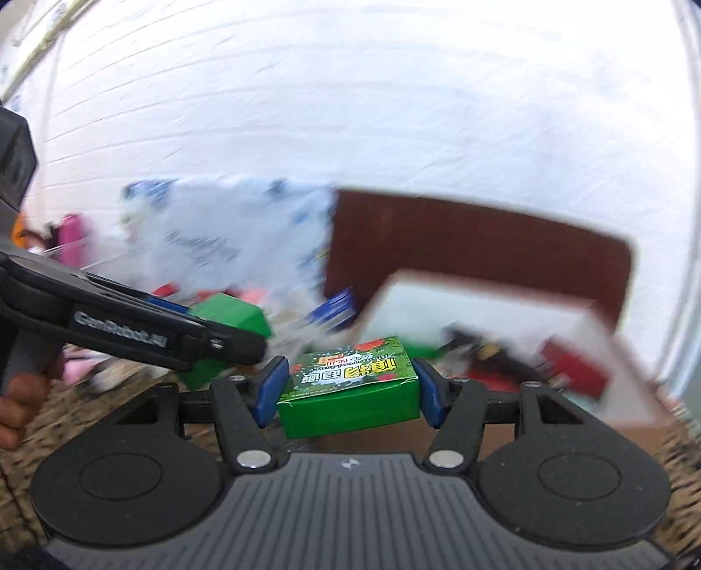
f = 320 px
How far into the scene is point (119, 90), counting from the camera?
532 mm
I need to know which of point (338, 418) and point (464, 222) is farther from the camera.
Point (464, 222)
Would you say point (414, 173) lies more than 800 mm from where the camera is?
Nope
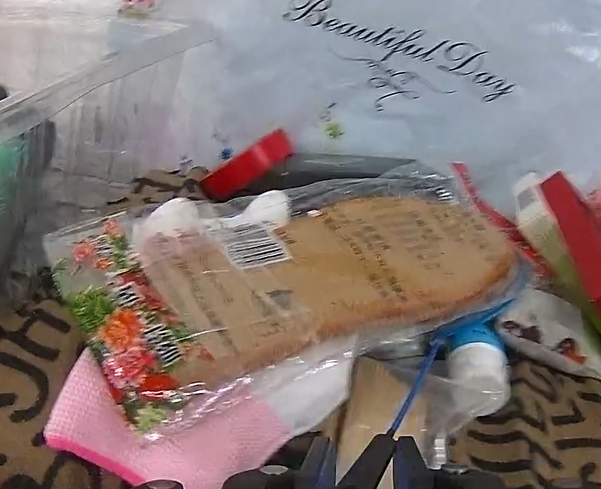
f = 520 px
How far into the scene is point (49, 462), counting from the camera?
170 mm
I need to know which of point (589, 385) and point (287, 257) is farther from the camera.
Point (589, 385)
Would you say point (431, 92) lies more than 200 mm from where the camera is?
Yep
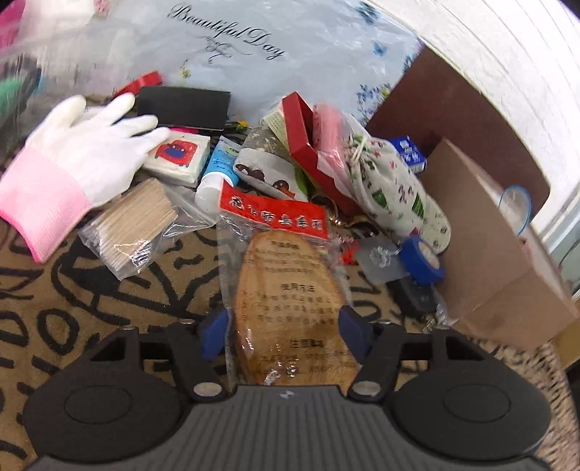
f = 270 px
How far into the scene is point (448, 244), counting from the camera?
280 mm
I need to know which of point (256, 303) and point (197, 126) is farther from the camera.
Point (197, 126)
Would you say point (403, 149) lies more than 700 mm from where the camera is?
Nope
